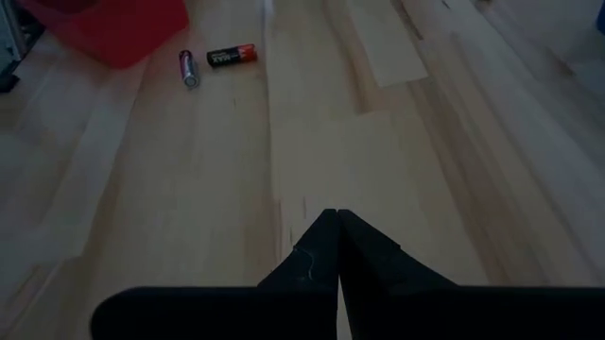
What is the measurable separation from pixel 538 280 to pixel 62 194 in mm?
335

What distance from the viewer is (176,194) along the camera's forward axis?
0.228 metres

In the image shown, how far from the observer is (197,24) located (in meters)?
0.380

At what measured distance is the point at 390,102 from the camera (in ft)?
0.789

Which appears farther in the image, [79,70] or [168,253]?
[79,70]

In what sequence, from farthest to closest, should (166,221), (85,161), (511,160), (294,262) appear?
(85,161)
(166,221)
(511,160)
(294,262)

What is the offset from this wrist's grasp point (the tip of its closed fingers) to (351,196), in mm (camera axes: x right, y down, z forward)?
(20, -3, 90)

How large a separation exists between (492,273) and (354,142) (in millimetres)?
118

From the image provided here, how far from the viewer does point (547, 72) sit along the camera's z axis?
8.99 inches

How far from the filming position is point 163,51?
35.6 cm

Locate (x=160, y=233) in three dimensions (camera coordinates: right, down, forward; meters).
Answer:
(-0.100, 0.042, 0.210)

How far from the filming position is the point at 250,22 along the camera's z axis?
0.357m

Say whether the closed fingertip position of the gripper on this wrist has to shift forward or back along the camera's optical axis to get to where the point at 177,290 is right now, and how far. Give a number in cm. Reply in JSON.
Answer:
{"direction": "back", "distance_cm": 7.5}

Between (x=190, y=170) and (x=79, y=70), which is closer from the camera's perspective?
(x=190, y=170)

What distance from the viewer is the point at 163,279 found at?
0.624 feet

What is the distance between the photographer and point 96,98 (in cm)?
32.3

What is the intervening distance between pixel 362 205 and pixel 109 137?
9.49 inches

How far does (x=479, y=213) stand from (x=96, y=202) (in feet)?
0.892

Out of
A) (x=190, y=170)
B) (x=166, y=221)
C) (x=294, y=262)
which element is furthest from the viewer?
(x=190, y=170)

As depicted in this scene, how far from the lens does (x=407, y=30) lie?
0.953 ft

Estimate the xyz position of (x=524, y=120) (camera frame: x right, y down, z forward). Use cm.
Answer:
(15.1, -3.6, 20.8)

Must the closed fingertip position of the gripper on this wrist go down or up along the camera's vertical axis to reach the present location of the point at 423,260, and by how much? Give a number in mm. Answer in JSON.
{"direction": "down", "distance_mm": 30}

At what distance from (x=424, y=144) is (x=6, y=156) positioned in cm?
38.3

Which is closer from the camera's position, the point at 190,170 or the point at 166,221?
the point at 166,221

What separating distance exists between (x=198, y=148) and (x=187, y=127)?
3.0 centimetres

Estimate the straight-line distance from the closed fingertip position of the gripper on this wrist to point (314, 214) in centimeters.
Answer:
8.8

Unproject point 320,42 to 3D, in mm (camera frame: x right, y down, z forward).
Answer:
(17, -130, 305)
